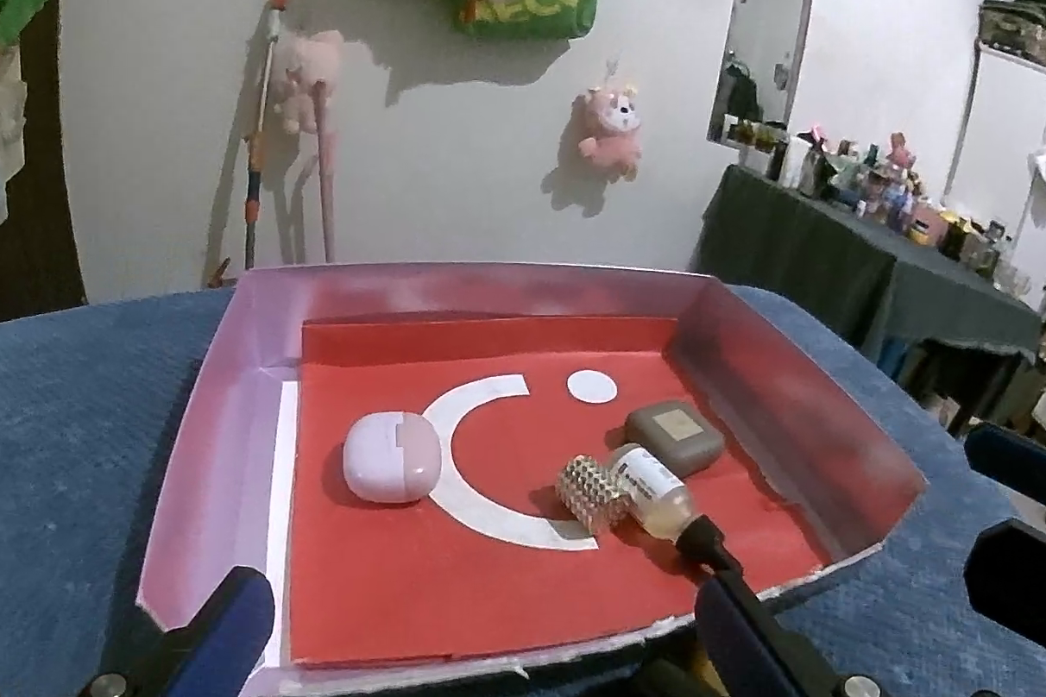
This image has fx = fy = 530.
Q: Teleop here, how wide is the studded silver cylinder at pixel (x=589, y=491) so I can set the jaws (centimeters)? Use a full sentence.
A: A grasp on the studded silver cylinder at pixel (x=589, y=491) requires a jaw opening of about 2.5 cm.
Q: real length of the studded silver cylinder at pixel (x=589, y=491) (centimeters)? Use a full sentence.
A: Taking its longest dimension, the studded silver cylinder at pixel (x=589, y=491) measures about 3.5 cm.
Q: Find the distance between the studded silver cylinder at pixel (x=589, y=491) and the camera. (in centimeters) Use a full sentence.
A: The scene depth at the studded silver cylinder at pixel (x=589, y=491) is 23.6 cm.
